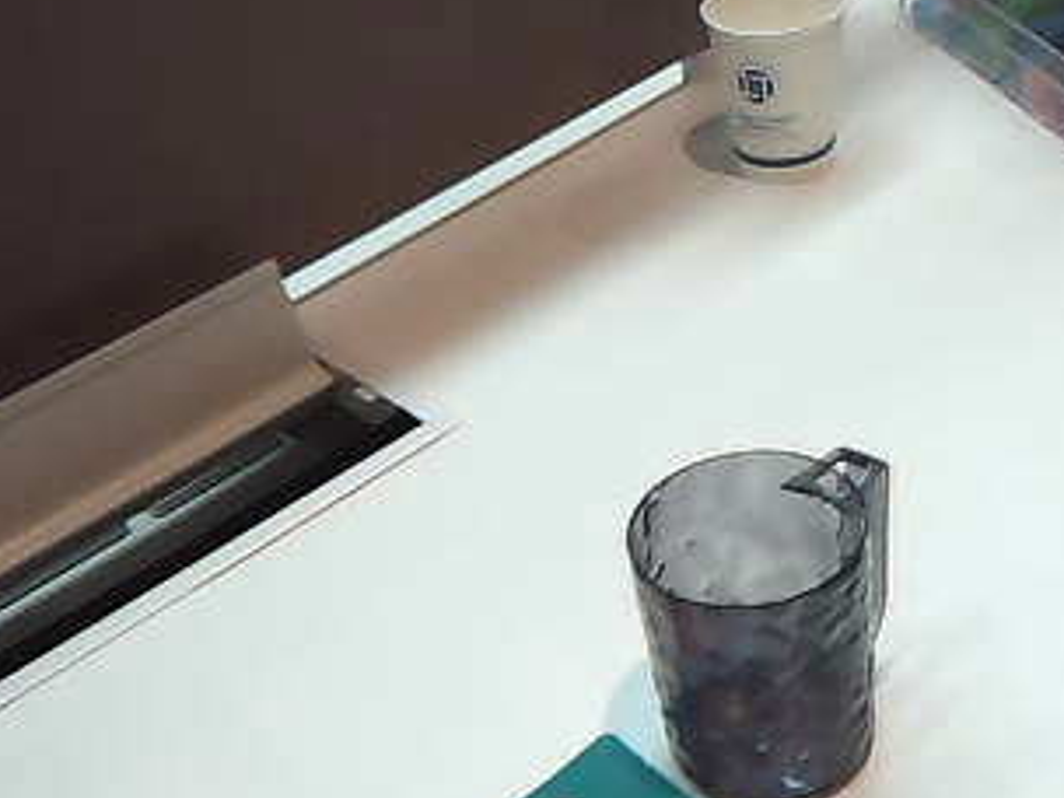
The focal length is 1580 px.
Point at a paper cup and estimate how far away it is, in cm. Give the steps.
Pixel: (775, 22)
Opposite edges: (715, 70), (838, 70)
Apparent span = 838 - 715 = 123 px
True span ≈ 6.1 cm
Depth = focal length * true span / apparent span = 1580 * 6.1 / 123 = 78.4 cm
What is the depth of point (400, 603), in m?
0.643
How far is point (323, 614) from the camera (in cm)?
64.4
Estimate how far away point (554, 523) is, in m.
0.664
